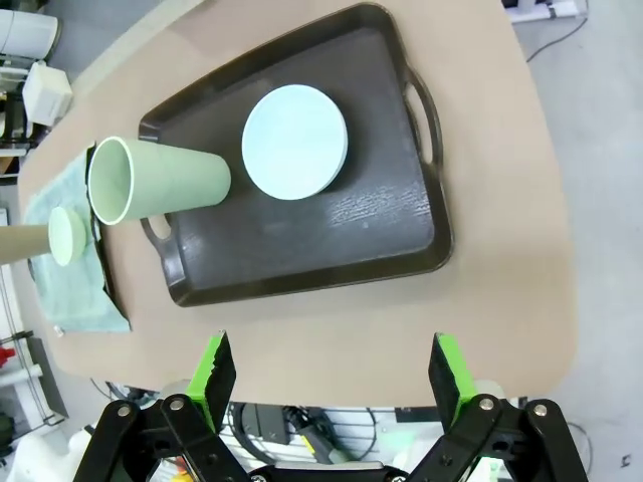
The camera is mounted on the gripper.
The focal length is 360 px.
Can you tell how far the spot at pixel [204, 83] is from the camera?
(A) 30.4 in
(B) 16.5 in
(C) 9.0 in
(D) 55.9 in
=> (B)
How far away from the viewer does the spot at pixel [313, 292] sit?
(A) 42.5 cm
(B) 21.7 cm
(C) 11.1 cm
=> (A)
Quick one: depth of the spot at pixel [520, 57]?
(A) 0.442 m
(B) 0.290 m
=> (B)
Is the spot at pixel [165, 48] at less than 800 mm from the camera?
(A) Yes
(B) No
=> (A)
